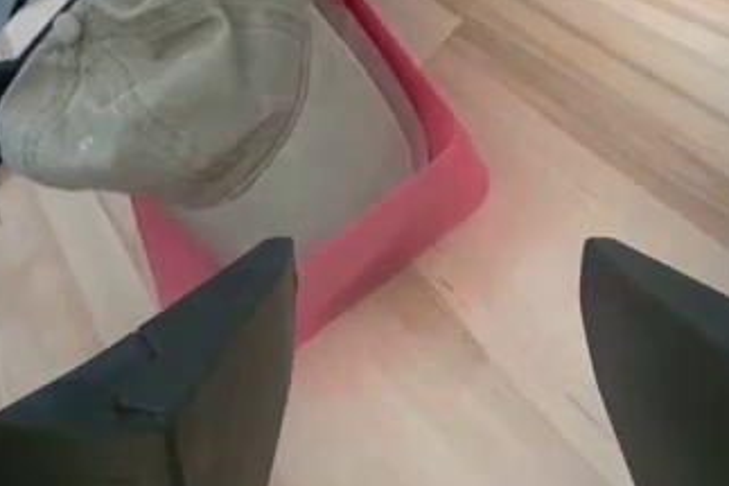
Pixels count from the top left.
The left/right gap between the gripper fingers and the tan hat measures 3.8 inches left.
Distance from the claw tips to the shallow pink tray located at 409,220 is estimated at 10.3 inches.
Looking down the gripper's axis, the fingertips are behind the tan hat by 9.9 inches.
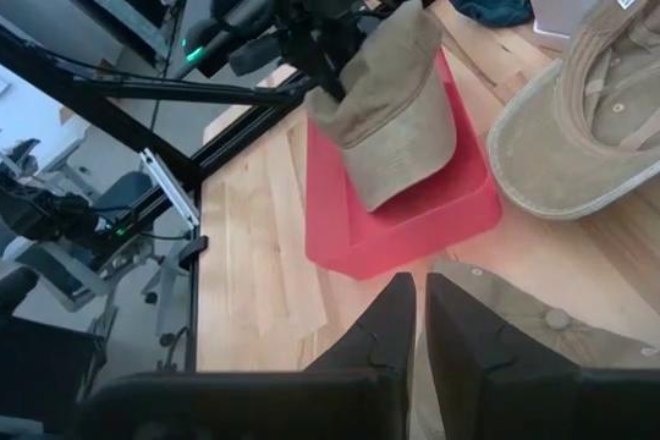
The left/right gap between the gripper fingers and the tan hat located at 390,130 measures 0.2 inches left.
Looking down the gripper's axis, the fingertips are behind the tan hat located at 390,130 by 11.1 inches.
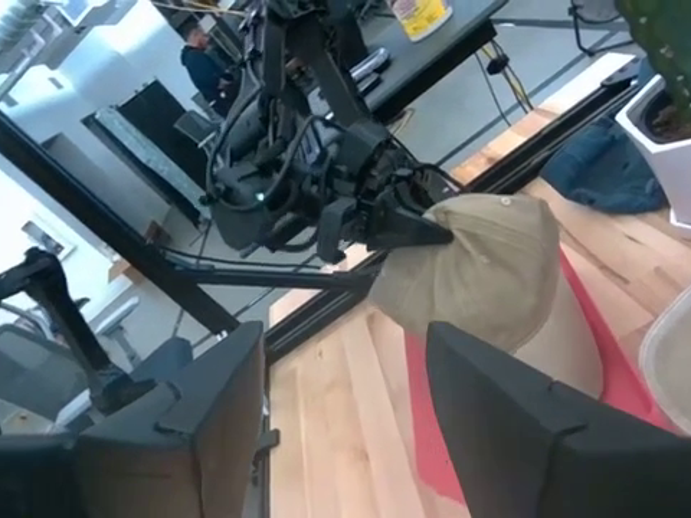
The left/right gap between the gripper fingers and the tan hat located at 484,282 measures 5.6 inches right.
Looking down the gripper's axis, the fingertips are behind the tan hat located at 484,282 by 10.7 inches.
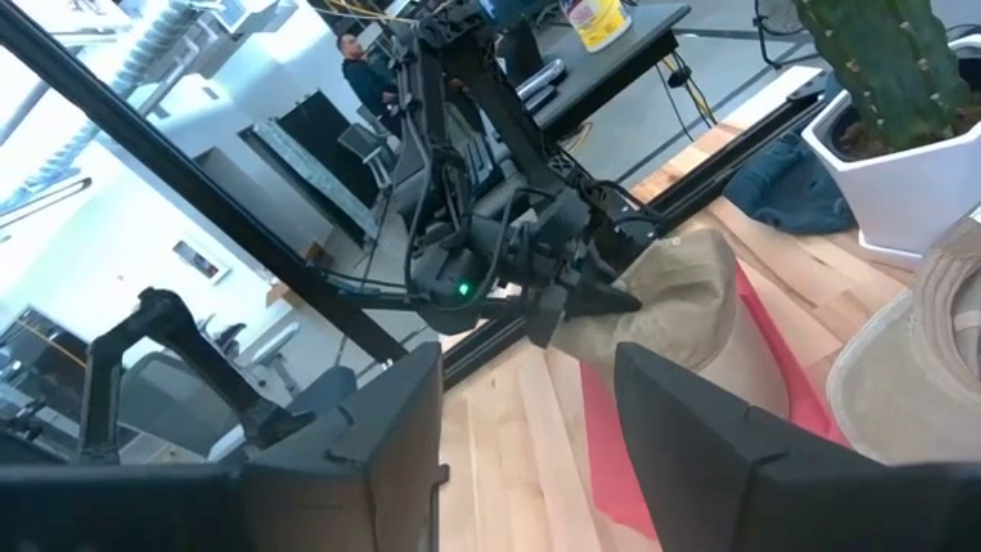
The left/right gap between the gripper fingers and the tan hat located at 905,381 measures 11.1 inches right.
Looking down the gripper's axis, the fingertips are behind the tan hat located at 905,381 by 8.0 inches.
